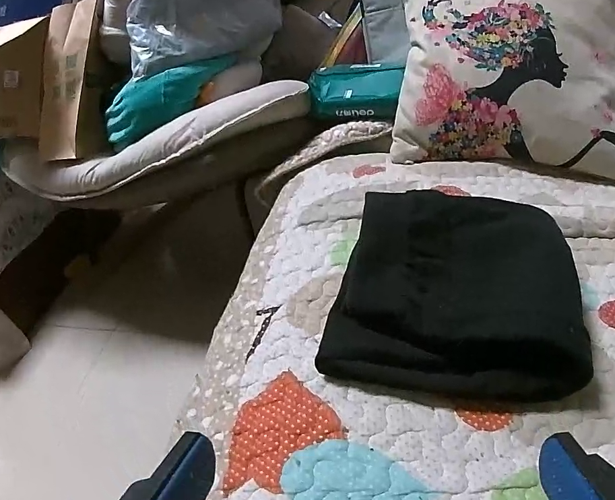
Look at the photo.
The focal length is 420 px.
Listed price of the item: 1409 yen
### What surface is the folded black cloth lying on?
A patterned quilted cover

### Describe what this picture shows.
A folded black garment lies on a colorful quilted cover near a cushion printed with a woman's silhouette and flowers, with bags and other items piled on a padded seat in the background.

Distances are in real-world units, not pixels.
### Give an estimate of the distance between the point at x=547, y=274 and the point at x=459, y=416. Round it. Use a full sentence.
Going straight from the point at x=547, y=274 to the point at x=459, y=416 covers 12 cm.

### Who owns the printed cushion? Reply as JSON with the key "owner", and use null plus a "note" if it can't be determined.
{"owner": null, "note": "The photo doesn't show who owns the cushion."}

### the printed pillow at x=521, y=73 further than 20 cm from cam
Yes

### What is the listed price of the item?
The listed price is 1409 yen.

